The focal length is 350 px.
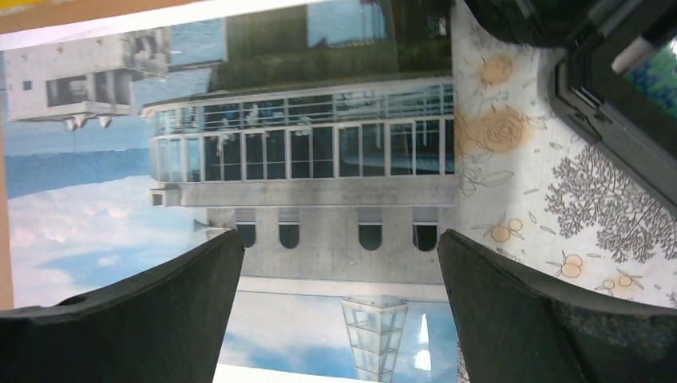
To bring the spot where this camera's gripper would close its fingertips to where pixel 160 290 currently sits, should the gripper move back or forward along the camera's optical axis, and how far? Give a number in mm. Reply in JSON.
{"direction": "back", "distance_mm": 66}

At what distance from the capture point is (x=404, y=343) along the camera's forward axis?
0.787ft

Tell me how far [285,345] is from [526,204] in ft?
0.65

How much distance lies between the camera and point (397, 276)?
9.39 inches

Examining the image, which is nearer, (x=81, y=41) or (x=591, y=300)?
(x=591, y=300)

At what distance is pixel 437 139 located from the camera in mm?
228

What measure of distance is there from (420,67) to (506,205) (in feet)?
0.35

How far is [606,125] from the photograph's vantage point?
0.568 feet

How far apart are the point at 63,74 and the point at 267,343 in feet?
0.94

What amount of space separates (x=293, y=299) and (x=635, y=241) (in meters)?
0.23

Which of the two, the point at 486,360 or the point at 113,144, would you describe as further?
the point at 113,144

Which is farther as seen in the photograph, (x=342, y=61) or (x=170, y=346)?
(x=342, y=61)

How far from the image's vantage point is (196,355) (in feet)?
0.34

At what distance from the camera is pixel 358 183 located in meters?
0.24

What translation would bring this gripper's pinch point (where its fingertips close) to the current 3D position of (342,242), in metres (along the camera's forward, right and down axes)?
(0.097, 0.002, 0.015)

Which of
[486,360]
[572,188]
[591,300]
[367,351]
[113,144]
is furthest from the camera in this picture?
[113,144]

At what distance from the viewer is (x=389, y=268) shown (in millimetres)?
239

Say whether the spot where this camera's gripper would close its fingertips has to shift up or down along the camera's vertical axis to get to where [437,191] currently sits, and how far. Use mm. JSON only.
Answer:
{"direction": "up", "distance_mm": 21}

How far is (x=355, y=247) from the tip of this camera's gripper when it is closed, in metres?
0.10

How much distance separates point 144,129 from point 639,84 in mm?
321

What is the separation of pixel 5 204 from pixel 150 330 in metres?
0.36

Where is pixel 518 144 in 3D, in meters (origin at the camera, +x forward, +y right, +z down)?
(0.219, 0.113, -0.033)

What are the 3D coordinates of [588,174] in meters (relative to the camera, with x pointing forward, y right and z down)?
(0.211, 0.153, -0.013)

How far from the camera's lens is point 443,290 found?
23.2cm

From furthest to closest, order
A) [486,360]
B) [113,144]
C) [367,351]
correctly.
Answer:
1. [113,144]
2. [367,351]
3. [486,360]

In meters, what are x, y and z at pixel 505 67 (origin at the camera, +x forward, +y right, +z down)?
(0.218, 0.104, -0.082)

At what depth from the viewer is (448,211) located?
0.23 m
